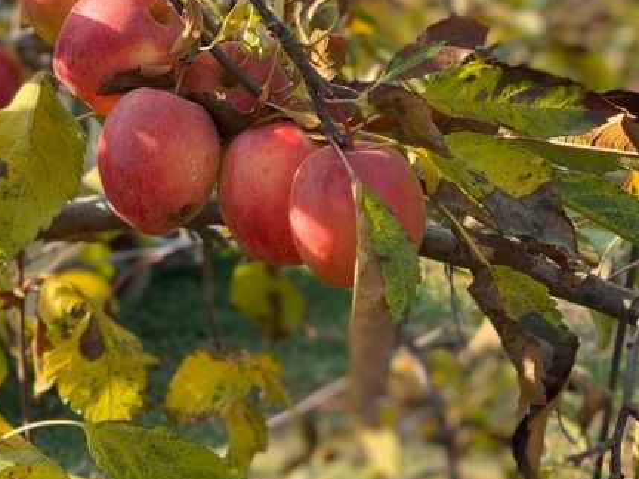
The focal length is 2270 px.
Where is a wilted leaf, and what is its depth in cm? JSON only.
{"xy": [527, 351], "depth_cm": 111.6}
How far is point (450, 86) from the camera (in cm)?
110.4
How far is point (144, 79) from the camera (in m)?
1.138
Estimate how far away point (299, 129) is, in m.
1.104
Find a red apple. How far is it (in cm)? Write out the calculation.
Pixel: (157, 160)
Opposite edges: (156, 89), (160, 232)
Size in the image = sqrt((160 - 156)^2 + (232 - 89)^2) = 143 px
True size ≈ 7.0 cm
Distance from the camera = focal length * true size / size in the image = 2270 * 7.0 / 143 = 111.1 cm
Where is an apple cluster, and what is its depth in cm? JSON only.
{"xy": [184, 133], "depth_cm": 109.9}
